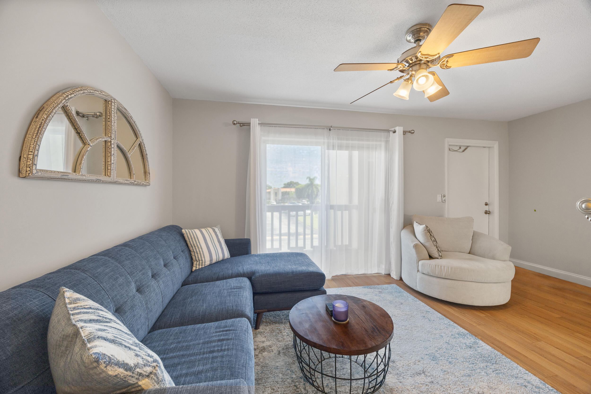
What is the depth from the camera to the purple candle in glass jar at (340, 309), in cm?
154.5
